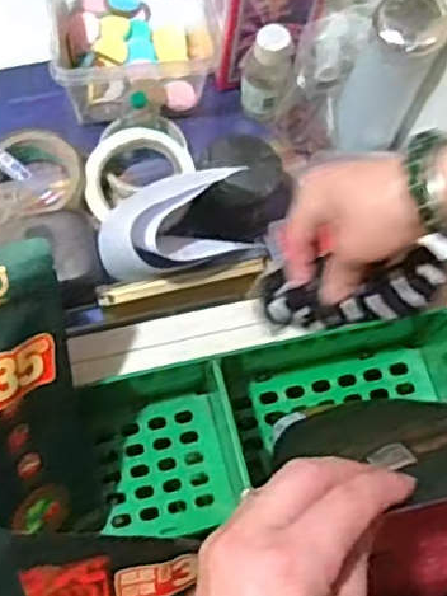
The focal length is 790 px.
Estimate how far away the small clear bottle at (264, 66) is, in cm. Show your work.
Endpoints: (272, 23), (264, 121)
Actual size ≈ 9.2 cm
Apparent size = √((272 − 264)² + (121 − 23)²) = 98 px
Distance = focal length × actual size / apparent size = 790 × 9.2 / 98 = 74.2 cm
